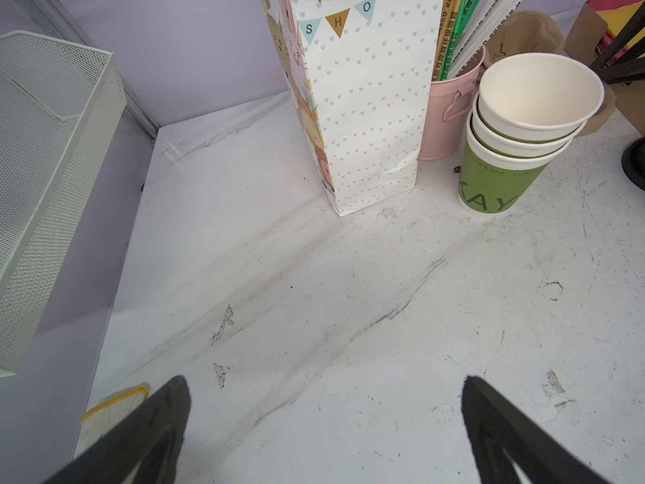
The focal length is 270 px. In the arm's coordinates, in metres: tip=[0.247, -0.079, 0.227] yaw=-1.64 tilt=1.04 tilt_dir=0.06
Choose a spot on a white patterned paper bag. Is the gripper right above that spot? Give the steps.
White patterned paper bag: at (355, 51)
Spot straight below the gripper: (368, 412)
Error right in the picture ≈ 0.023 m, after correcting for the viewing angle (in raw pixels, the point is left of the landing spot)
Error up in the picture ≈ 0.223 m
Picture right, in the arm's axes = (cos(yaw), sin(yaw)) = (cos(-1.64), sin(-1.64)) = (-0.069, -0.998)
Picture up, in the arm's axes = (-sin(yaw), cos(yaw)) = (0.998, -0.069)
Move = error right × picture right + error up × picture up = 0.023 × (-0.069, -0.998) + 0.223 × (0.998, -0.069) = (0.221, -0.038) m
Target = tip + move = (0.247, -0.079) + (0.221, -0.038) = (0.468, -0.117) m
Distance to move = √(0.221² + (-0.038)²) = 0.224 m
Lined up (within 0.02 m)? 0.224 ≥ 0.02, so no
